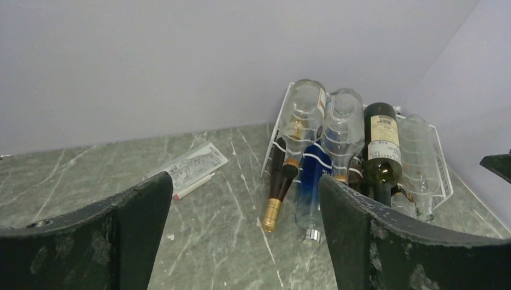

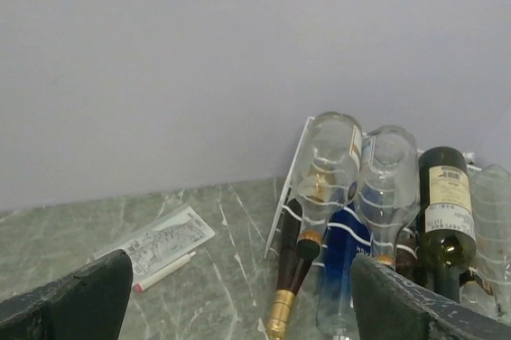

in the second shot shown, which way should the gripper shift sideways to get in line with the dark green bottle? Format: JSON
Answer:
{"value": "right"}
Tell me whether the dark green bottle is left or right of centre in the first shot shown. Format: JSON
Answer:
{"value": "right"}
